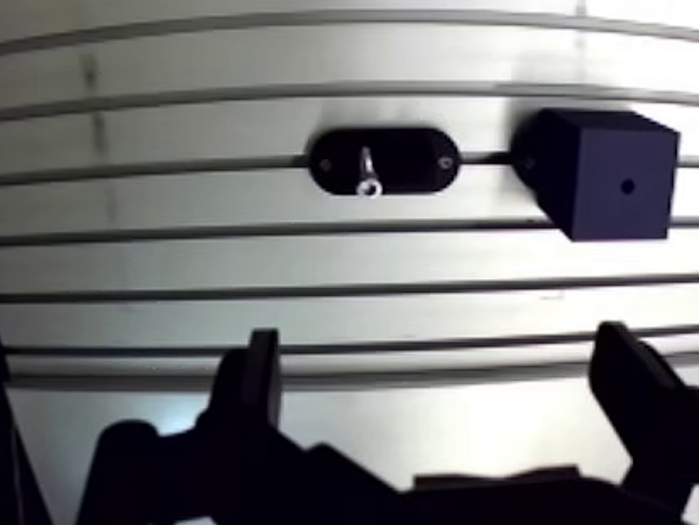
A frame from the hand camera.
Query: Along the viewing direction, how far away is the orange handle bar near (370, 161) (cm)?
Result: not visible
Query: Could you estimate how far the bolt near (366, 176) is from the camera (cm)?
Result: 40.5 cm
Query: Tell me the distance between the surface at (330, 187) and the surface at (503, 192). Report lengths in cm.
Result: 12.7 cm
